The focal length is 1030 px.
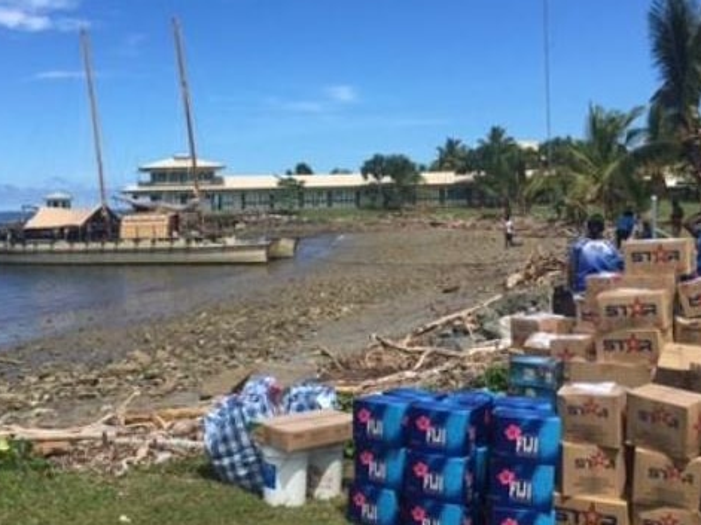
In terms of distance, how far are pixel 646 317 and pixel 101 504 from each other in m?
4.49

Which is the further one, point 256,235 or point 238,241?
point 256,235

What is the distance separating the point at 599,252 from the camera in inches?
445

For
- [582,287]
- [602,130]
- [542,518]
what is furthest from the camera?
[602,130]

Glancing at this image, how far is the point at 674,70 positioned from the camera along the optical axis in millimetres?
25986

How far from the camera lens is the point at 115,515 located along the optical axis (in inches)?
280

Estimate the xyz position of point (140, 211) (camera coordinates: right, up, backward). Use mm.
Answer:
(-11567, 2790, -56408)

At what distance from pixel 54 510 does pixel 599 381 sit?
4.21 meters

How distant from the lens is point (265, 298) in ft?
107

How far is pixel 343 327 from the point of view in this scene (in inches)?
892

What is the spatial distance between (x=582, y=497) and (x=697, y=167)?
21546mm

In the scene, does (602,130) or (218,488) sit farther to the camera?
(602,130)

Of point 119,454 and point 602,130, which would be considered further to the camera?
point 602,130

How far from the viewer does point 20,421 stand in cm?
1308

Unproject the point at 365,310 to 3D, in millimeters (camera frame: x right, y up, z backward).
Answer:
(377, -1215, -26336)

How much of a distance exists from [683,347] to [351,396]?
3.30 metres

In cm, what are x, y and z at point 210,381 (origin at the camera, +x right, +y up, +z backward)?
(-206, -175, -1508)

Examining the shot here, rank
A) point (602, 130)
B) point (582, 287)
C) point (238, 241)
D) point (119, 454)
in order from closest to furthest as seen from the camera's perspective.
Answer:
point (119, 454)
point (582, 287)
point (602, 130)
point (238, 241)

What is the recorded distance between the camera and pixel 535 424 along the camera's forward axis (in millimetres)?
6259

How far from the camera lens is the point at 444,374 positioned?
1217cm

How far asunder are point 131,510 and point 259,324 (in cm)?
1735

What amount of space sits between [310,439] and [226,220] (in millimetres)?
55139

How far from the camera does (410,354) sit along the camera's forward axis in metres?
15.0
